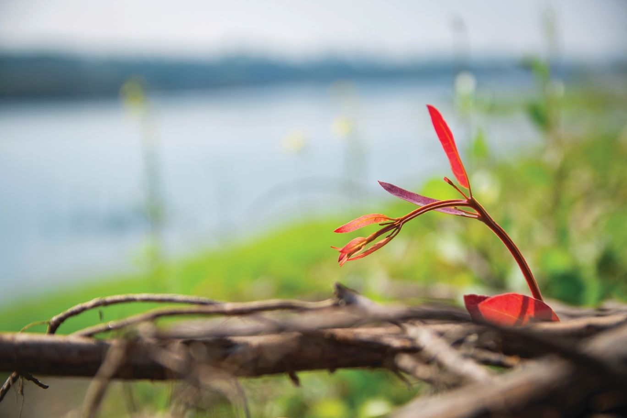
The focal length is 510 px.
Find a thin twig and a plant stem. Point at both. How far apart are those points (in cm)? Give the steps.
Thin twig: pixel (207, 310), depth: about 21.0 cm
Plant stem: pixel (509, 246), depth: about 20.1 cm
Offset in the image plane: about 12.4 cm
Depth offset = 21.0 - 20.1 = 0.9 cm
Distance = sqrt(offset in the image plane^2 + depth offset^2) = sqrt(12.4^2 + 0.9^2) = 12.4 cm
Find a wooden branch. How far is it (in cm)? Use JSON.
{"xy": [124, 299], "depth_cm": 22.0}
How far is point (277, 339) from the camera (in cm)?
21.3
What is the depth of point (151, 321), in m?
0.19
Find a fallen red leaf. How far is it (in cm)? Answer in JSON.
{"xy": [508, 310], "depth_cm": 19.7}
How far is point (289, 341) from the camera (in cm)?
21.1
